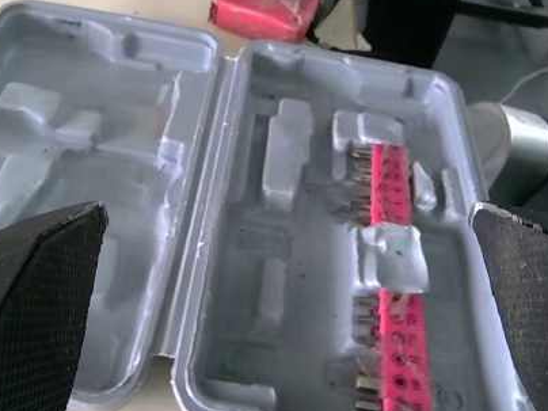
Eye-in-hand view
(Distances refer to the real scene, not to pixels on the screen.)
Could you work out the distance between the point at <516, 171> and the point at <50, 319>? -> Around 372 mm, point to point.
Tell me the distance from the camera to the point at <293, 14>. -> Roughly 315 mm from the viewpoint.
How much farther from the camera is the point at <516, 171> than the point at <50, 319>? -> 310 mm behind.
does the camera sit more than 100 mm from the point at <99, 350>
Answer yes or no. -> yes
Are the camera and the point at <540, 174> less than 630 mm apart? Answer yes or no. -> yes
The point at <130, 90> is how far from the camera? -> The camera is 268 mm from the point at <130, 90>.
